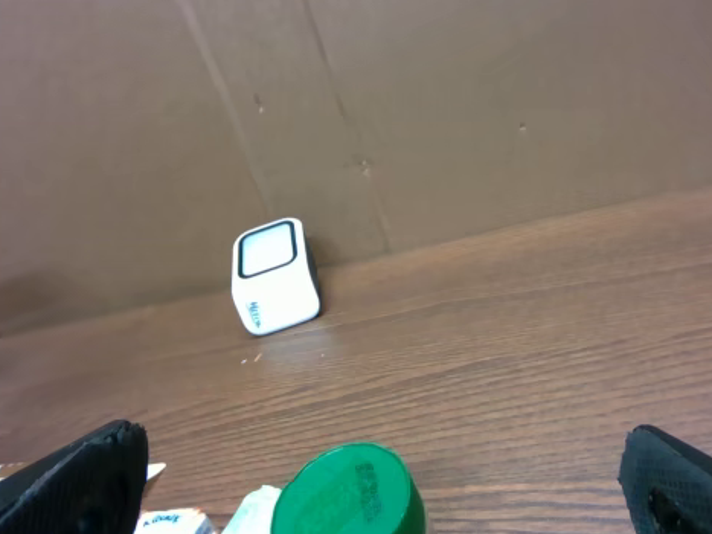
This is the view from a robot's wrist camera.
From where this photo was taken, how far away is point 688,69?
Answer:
484 millimetres
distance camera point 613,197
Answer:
563 millimetres
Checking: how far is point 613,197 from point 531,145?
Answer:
117 millimetres
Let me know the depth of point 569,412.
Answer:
323 millimetres
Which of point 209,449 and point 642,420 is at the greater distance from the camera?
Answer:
point 209,449
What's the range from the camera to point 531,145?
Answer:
556 millimetres
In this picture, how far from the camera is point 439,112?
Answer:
562 millimetres
